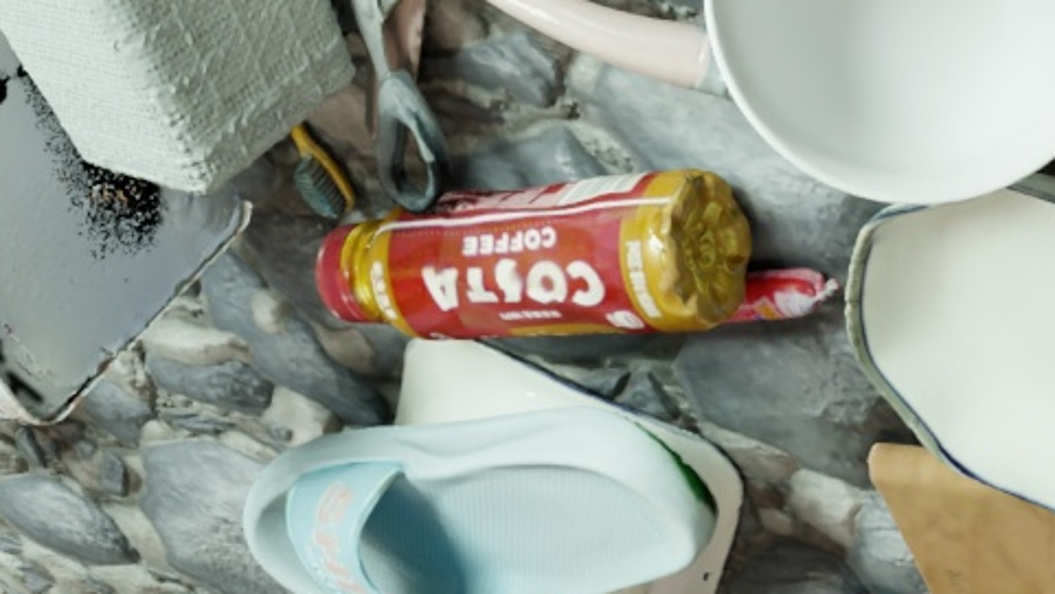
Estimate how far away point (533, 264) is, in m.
0.72
